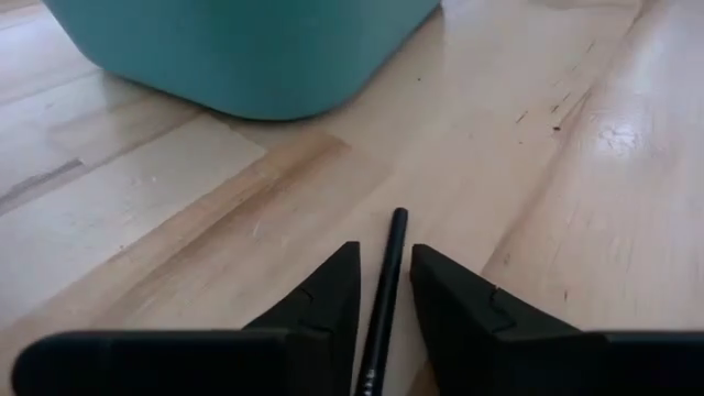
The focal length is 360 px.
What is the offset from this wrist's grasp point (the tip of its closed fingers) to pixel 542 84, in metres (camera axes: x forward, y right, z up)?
(0.019, 0.058, 0.062)

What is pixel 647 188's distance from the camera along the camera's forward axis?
100 mm

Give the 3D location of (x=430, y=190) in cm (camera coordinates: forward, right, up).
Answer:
(9.6, 2.0, 0.3)

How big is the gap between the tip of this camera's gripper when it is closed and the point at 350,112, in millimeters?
50

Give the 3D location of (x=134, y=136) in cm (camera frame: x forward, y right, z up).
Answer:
(10.9, -6.8, 2.0)

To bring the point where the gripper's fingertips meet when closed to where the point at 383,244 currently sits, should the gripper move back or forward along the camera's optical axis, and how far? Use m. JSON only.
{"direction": "back", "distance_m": 0.025}

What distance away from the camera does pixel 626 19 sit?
0.162 m

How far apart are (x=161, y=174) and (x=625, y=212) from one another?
127mm

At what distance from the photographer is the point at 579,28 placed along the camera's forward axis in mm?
156

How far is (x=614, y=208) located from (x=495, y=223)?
3.4 centimetres

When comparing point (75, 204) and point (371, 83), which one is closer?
point (75, 204)

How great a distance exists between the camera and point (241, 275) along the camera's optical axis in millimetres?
80

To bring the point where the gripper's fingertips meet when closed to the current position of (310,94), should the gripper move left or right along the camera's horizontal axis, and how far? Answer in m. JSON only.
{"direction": "left", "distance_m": 0.023}

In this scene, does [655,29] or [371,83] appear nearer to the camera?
[371,83]

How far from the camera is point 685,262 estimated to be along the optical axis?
87mm

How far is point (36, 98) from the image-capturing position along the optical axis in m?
0.121

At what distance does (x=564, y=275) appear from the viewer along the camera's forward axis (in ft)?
0.268

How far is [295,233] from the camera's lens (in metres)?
0.086

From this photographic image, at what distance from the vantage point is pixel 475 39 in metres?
0.147

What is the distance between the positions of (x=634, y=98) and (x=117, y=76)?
189 millimetres

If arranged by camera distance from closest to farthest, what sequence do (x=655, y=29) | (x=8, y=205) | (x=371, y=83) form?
(x=8, y=205)
(x=371, y=83)
(x=655, y=29)

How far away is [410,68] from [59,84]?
0.127 m

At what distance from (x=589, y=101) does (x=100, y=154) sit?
159 mm

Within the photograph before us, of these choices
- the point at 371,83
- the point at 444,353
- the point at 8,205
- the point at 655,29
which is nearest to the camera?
the point at 444,353

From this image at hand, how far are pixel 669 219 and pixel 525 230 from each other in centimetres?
4.1

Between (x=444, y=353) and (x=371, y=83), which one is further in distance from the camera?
(x=371, y=83)

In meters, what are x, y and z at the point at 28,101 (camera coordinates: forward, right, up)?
(0.120, -0.111, 0.034)
